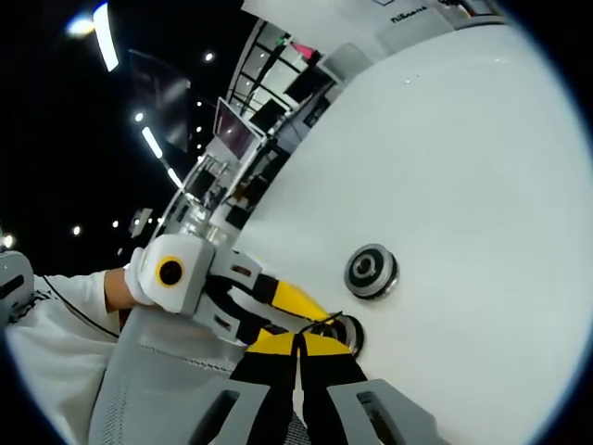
20 cm — is the surface at (431, 208) closer than that to the camera?
1: Yes
2: No
Answer: 1
How far away does the surface at (465, 199) sit from the point where this was shot?
1: 2.6 cm
2: 11.0 cm
3: 1.3 cm
4: 5.4 cm
Answer: 2
the surface at (421, 346) further than 6.5 cm from cam
1: No
2: Yes
Answer: 2
